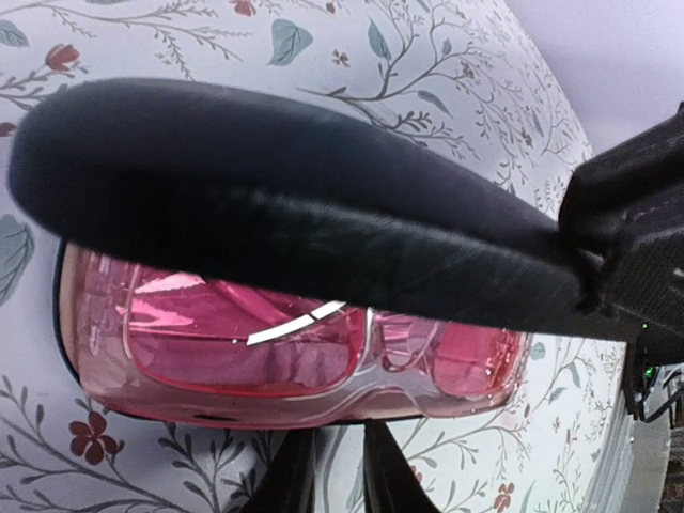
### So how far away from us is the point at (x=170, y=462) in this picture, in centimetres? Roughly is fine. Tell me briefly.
Depth: 7 cm.

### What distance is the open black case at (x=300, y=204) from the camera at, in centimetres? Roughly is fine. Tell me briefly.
3 cm, roughly.

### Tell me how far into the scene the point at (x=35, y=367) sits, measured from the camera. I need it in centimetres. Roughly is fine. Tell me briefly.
About 6 cm from the camera.

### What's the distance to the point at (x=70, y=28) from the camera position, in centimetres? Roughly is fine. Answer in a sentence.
Its depth is about 8 cm.

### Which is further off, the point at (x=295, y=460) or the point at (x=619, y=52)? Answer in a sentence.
The point at (x=619, y=52) is the more distant one.

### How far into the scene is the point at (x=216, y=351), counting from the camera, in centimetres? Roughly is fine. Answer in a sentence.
The point at (x=216, y=351) sits about 7 cm away.

